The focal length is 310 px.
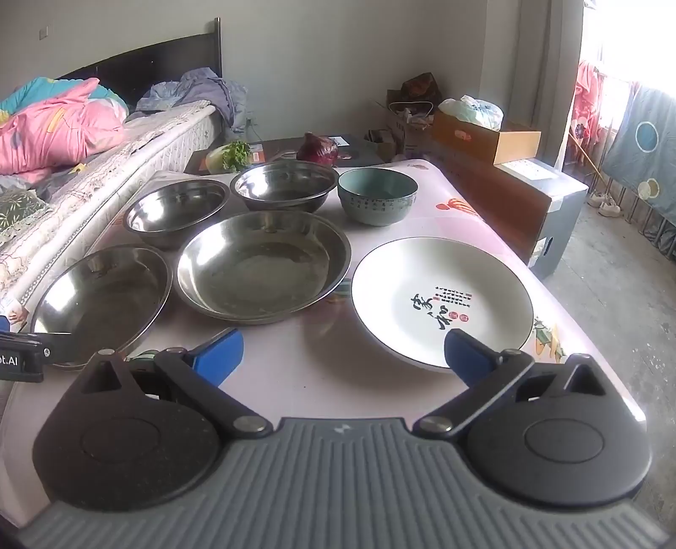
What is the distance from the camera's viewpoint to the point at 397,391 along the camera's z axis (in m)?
0.24

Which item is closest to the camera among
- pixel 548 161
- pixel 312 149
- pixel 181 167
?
pixel 312 149

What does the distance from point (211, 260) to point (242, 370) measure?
6.32 inches

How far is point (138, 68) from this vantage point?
138.9 cm

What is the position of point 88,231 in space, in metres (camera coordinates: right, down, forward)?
(-0.536, -0.057, 0.506)

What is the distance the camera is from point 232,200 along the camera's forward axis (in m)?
0.51

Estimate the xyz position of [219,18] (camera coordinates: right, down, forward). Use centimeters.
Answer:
(-73.1, -143.2, 137.5)

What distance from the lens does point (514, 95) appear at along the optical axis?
129.5 centimetres

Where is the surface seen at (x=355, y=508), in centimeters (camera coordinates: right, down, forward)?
(0.2, 3.7, 3.6)

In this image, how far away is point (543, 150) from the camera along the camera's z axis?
123.2cm

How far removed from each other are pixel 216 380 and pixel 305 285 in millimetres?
242

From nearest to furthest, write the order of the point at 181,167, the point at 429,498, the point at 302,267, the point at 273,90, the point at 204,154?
the point at 429,498, the point at 302,267, the point at 204,154, the point at 181,167, the point at 273,90

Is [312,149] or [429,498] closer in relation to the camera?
[429,498]

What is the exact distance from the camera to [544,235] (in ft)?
2.88

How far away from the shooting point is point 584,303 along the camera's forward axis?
100.6cm

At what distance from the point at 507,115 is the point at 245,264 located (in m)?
1.60

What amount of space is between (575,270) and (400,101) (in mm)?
1376

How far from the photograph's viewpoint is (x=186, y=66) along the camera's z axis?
4.851ft

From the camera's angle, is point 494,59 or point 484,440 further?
point 494,59

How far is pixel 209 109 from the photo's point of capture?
1.29m

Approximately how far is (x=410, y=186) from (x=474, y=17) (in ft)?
4.71

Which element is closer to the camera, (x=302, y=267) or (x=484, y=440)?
(x=484, y=440)

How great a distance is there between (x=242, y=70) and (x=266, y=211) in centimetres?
169.1
